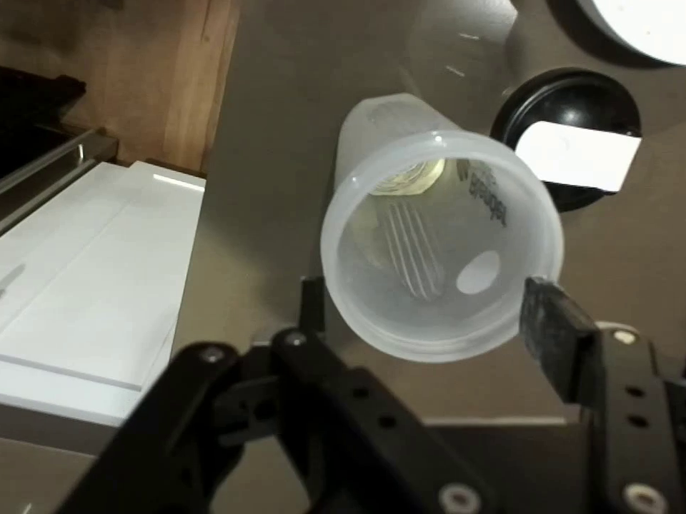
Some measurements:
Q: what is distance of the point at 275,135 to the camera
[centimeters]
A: roughly 36.0 cm
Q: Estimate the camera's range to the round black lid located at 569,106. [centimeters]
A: roughly 32.5 cm
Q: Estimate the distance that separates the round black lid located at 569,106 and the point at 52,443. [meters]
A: roughly 0.525 m
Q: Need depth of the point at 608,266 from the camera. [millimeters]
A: roughly 416 mm
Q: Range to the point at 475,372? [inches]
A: roughly 18.1 in
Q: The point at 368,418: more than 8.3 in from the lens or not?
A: no
